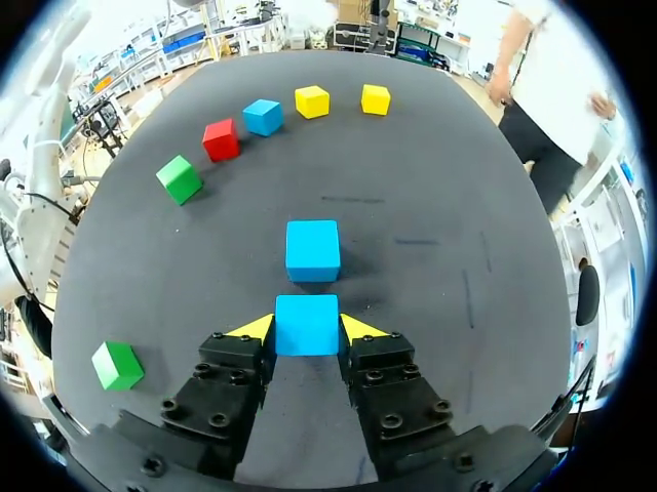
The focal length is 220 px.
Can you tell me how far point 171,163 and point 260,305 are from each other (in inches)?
5.95

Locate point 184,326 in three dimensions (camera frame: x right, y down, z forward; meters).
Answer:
(-0.093, 0.062, 0.125)

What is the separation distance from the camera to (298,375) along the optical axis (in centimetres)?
11.4

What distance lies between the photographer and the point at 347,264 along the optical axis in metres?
0.15

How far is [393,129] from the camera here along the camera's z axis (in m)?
0.22

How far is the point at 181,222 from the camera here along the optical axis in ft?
0.54

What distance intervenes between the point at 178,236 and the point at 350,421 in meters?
0.19

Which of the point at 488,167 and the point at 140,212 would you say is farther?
the point at 488,167

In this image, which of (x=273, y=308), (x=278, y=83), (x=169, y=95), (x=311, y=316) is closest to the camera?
(x=311, y=316)

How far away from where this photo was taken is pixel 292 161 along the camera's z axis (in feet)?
0.63

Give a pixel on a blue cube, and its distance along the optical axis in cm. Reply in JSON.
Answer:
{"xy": [307, 322], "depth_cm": 9.7}

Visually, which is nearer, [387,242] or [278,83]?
[387,242]

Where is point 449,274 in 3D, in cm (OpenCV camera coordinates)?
(10.2, 2.6, 14.2)

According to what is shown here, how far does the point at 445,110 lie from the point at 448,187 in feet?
0.63

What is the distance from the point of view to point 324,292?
0.456ft

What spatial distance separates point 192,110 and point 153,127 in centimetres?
7.6

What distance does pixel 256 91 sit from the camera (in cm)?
26.9

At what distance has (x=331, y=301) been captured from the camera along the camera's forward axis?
0.10 metres
